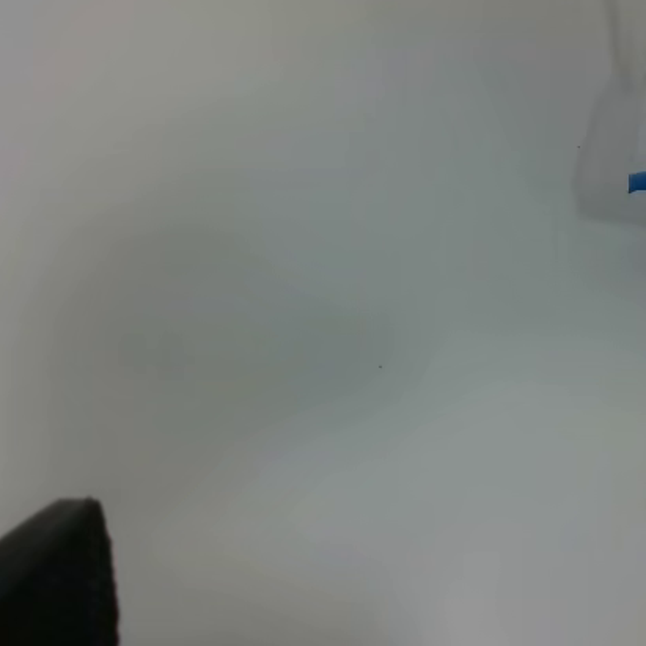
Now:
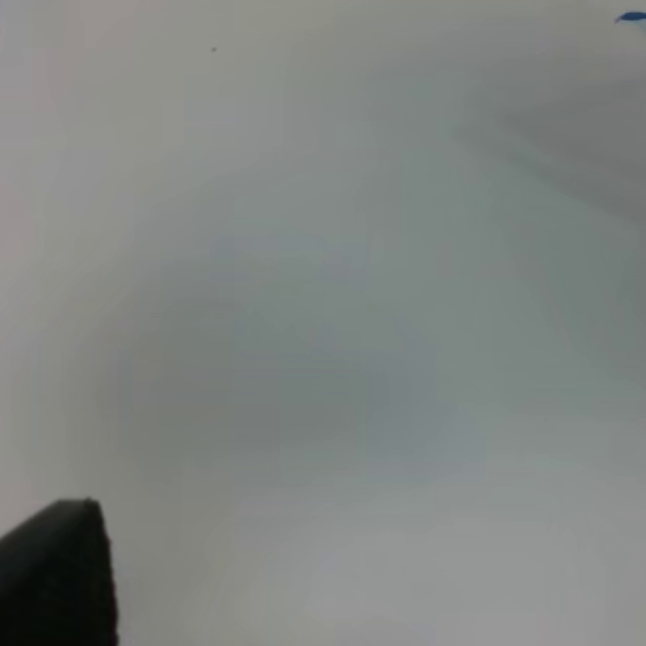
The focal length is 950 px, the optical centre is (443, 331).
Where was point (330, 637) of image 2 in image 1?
[299, 534]
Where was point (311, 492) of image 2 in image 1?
[280, 390]
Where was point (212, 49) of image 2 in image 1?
out of view
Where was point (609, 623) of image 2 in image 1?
[589, 519]
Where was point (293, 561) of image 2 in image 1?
[260, 459]
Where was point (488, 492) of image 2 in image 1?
[464, 390]
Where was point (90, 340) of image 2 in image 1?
[44, 237]
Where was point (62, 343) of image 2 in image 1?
[14, 240]
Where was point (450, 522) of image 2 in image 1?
[425, 420]
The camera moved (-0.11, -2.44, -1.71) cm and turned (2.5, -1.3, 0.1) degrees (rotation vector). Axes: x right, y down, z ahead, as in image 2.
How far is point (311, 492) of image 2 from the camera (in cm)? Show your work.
Same point in image 1: (280, 390)
Lens distortion: small
With the camera's turn undone = (280, 390) rotated by (-2.5, 1.3, -0.1) degrees = (302, 432)
Disparity in y = 432 - 492 = -60 px
Pixels from centre = 432 - 331 = 101 px
Depth = (focal length * move down - pixels from centre * move ahead) / disparity = (950 * (-2.44) - 101 * (-1.71)) / (-60) = (-2318 - (-172.71)) / (-60) = -2145.29 / (-60) = 35.8 cm
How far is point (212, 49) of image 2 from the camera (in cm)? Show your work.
Same point in image 1: out of view, so can't triangulate
Depth by eye: about 58.3 cm
